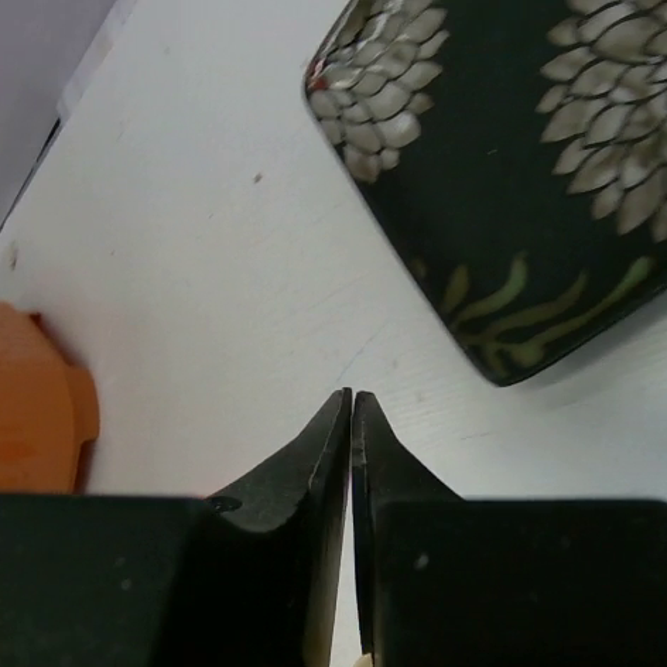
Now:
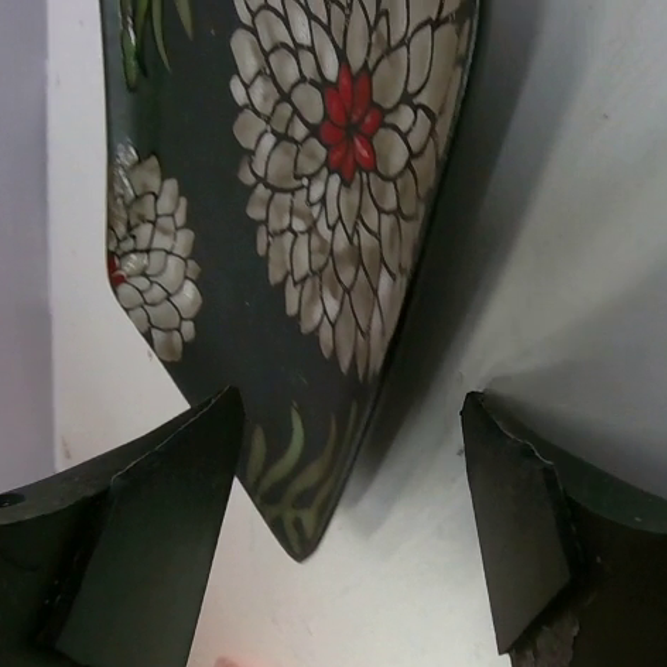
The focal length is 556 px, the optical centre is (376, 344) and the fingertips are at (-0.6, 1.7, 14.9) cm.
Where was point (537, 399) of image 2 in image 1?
out of view
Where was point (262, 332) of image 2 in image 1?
[500, 182]
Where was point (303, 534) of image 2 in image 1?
[511, 364]
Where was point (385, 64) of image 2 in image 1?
out of view
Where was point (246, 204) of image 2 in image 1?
[546, 62]
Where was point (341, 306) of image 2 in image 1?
[648, 176]
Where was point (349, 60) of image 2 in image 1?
out of view
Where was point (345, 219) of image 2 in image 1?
out of view
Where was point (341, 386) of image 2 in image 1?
[608, 246]
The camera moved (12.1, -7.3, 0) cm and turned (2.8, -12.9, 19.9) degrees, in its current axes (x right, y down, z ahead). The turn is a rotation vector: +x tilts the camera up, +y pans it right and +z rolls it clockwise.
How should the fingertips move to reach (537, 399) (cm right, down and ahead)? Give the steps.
Same point in image 1: out of view, so can't triangulate
Depth ≈ 13.3 cm
Right of the camera = (x − centre x) × depth / focal length = (537 − 376) × 13.3 / 556 = 3.9 cm
Down from the camera = (y − centre y) × depth / focal length = (399 − 344) × 13.3 / 556 = 1.3 cm
Offset = (right, down, depth) − fingertips = (3.9, 1.3, 13.3) − (-0.6, 1.7, 14.9) = (4.5, -0.4, -1.6) cm
Is that point where the fingertips would close? maybe
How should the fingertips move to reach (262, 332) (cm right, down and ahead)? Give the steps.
Same point in image 1: (500, 182)
Lens distortion: small
With the camera's turn undone = (500, 182) rotated by (-2.8, 12.9, -19.9) degrees = (571, 145)
Shift in x = 571 − 262 = 309 px
Pixels from centre = 571 − 376 = 195 px
Depth = (focal length × move right − pixels from centre × move ahead) / shift = (556 × 12.1 − 195 × 0) / 309 = (6727.6 − 0) / 309 = 6727.6 / 309 = 21.8 cm
Right of the camera = (x − centre x) × depth / focal length = (262 − 376) × 21.8 / 556 = -4.5 cm
Down from the camera = (y − centre y) × depth / focal length = (332 − 344) × 21.8 / 556 = -0.5 cm
Offset = (right, down, depth) − fingertips = (-4.5, -0.5, 21.8) − (-0.6, 1.7, 14.9) = (-3.9, -2.2, 6.9) cm
Is that point where the fingertips would close? no
